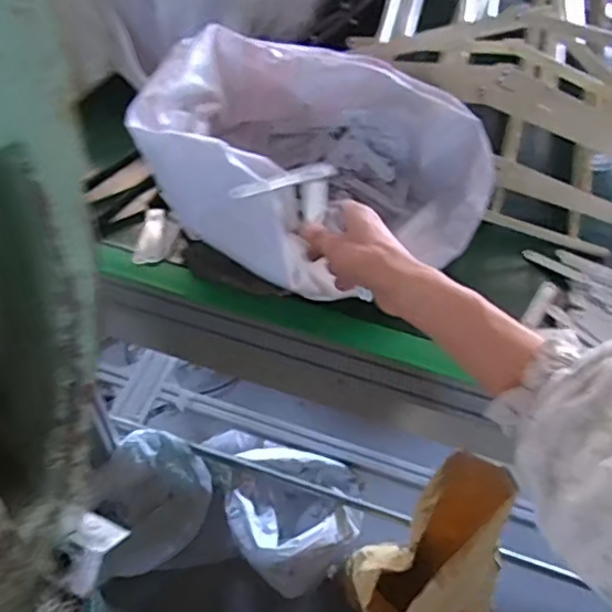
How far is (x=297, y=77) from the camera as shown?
2.432ft

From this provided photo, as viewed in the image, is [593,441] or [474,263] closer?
[593,441]

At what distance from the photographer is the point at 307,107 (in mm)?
795

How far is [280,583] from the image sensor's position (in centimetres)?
126.2

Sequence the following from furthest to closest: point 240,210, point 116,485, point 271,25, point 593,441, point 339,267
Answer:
point 116,485 > point 271,25 > point 240,210 > point 339,267 > point 593,441

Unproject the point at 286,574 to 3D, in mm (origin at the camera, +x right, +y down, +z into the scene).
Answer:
(-39, 541, 1262)

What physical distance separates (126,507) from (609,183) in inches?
43.96

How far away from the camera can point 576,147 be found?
90.7 cm

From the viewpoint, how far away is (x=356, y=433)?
143.4 cm

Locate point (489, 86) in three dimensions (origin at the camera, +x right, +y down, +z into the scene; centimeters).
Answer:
(25.4, -30.3, 86.8)

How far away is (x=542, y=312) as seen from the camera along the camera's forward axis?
0.783m

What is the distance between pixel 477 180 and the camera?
0.768 meters

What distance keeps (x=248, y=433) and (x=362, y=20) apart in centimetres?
92.0

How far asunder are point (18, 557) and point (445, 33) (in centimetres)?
84.1

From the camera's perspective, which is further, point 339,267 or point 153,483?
point 153,483

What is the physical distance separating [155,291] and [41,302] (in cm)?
62.7

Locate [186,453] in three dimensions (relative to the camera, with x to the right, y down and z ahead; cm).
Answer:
(-26.2, 32.2, 137.2)

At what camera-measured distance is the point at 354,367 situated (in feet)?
2.545

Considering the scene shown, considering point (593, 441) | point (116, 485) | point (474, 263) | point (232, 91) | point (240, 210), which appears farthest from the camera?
point (116, 485)

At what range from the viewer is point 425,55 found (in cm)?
89.8

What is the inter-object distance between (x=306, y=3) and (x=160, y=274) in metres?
0.521

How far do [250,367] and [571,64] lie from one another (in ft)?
1.985
